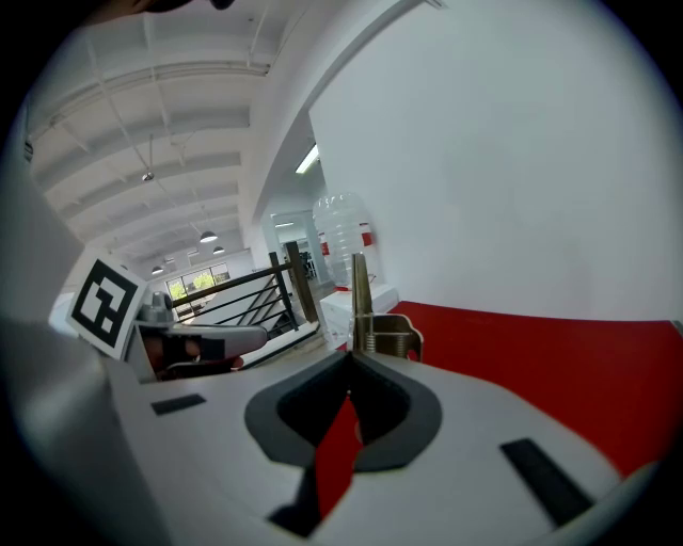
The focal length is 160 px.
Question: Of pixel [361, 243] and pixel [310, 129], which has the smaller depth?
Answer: pixel [361, 243]

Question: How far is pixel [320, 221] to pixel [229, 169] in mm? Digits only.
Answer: 4670

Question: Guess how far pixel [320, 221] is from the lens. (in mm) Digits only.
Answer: 689

